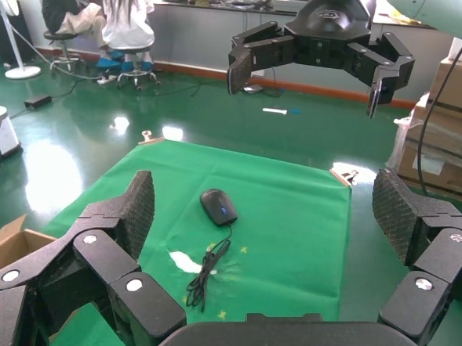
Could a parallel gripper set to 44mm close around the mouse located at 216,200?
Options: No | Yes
No
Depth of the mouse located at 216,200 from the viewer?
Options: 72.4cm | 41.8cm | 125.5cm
72.4cm
